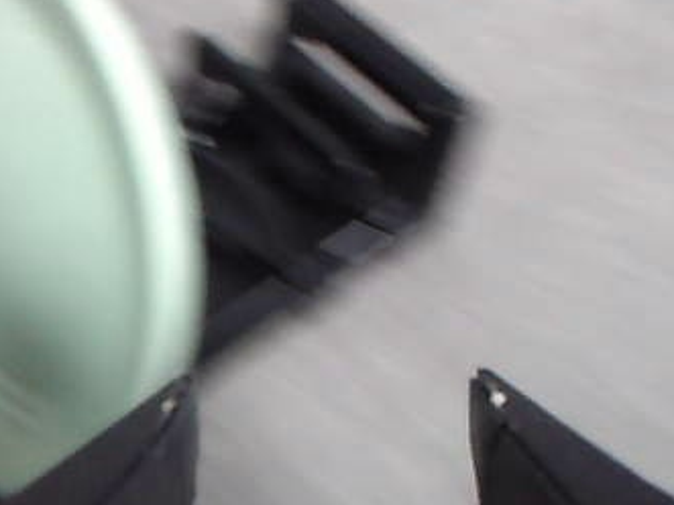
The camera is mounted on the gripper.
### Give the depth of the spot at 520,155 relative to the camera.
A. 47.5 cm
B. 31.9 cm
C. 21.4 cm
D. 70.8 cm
A

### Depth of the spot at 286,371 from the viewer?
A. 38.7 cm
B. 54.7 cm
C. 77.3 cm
A

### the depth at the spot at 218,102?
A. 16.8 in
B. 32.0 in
A

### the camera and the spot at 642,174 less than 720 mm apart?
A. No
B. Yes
B

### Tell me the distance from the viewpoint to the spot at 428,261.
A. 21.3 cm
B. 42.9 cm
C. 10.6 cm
B

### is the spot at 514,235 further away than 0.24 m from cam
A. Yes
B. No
A

